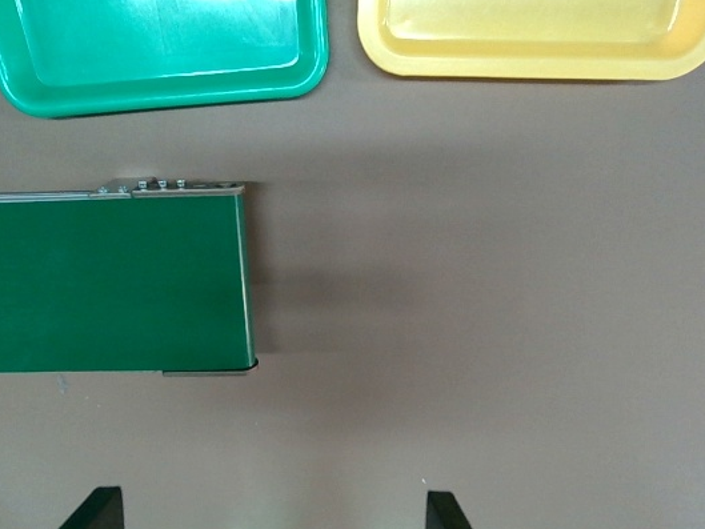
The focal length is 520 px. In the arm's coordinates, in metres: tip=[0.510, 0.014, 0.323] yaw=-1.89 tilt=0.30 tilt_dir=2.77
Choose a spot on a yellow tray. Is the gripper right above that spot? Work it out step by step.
Yellow tray: pixel (584, 36)
Where the gripper would land: (303, 234)
Error right in the picture ≈ 0.217 m
Error up in the picture ≈ 0.157 m
Picture right, in the arm's axes = (cos(yaw), sin(yaw)) = (cos(-1.89), sin(-1.89)) = (-0.314, -0.949)
Picture up, in the arm's axes = (-sin(yaw), cos(yaw)) = (0.949, -0.314)
Move = error right · picture right + error up · picture up = 0.217 · (-0.314, -0.949) + 0.157 · (0.949, -0.314) = (0.081, -0.255) m
Target = tip + move = (0.510, 0.014) + (0.081, -0.255) = (0.591, -0.241) m
Length of the move = √(0.081² + (-0.255)²) = 0.268 m
Lined up (within 0.02 m)? 0.268 ≥ 0.02, so no
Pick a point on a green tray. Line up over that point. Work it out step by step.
Green tray: pixel (72, 53)
Where the gripper would land: (303, 234)
Error right in the picture ≈ -0.179 m
Error up in the picture ≈ 0.148 m
Picture right, in the arm's axes = (cos(yaw), sin(yaw)) = (cos(-1.89), sin(-1.89)) = (-0.314, -0.949)
Picture up, in the arm's axes = (-sin(yaw), cos(yaw)) = (0.949, -0.314)
Move = error right · picture right + error up · picture up = -0.179 · (-0.314, -0.949) + 0.148 · (0.949, -0.314) = (0.197, 0.123) m
Target = tip + move = (0.510, 0.014) + (0.197, 0.123) = (0.707, 0.137) m
Length of the move = √(0.197² + 0.123²) = 0.232 m
Lined up to begin with (within 0.02 m)? 0.232 ≥ 0.02, so no
